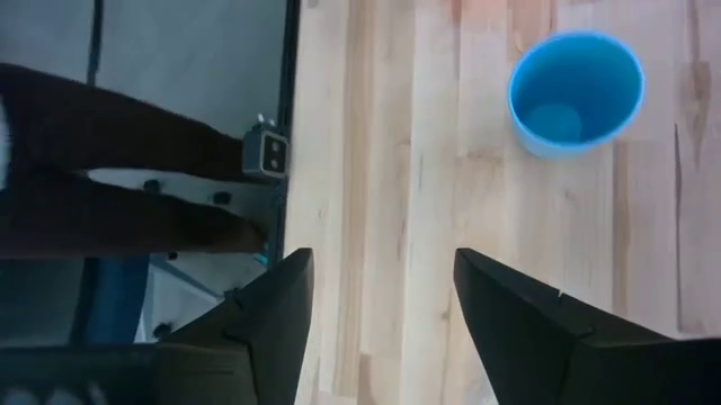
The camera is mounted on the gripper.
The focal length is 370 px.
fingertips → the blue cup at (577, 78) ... 26.6 cm
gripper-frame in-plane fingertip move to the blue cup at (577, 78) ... right: 16.1 cm, then up: 4.7 cm
